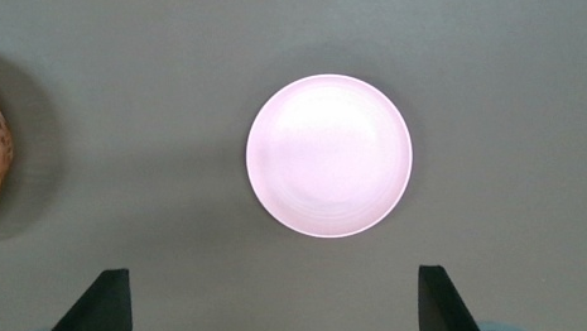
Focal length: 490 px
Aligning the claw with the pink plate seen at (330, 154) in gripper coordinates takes 4.3 centimetres to the right and 6.0 centimetres down.
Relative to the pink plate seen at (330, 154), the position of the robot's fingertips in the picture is lower.
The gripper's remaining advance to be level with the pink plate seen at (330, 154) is 43.2 centimetres.
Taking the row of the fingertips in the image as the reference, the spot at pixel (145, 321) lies below it.
